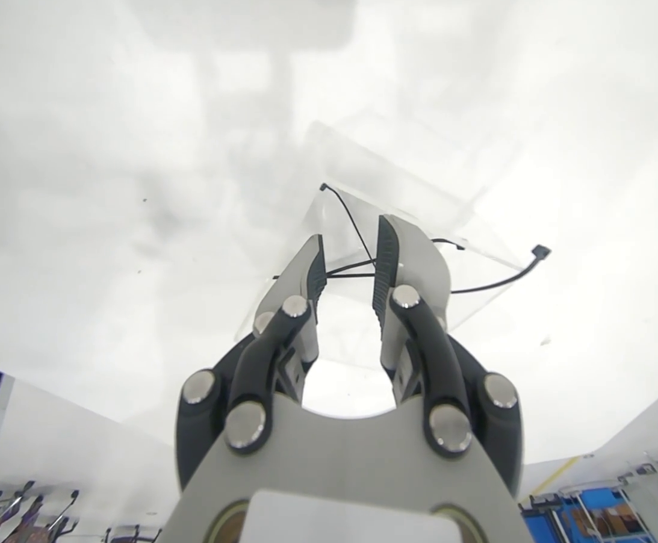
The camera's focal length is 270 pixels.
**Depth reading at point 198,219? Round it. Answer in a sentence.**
The camera sees point 198,219 at a depth of 0.14 metres.

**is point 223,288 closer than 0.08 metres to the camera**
no

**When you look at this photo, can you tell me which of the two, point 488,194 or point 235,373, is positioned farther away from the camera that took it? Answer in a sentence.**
Of the pair point 488,194 and point 235,373, the one farther out is point 488,194.

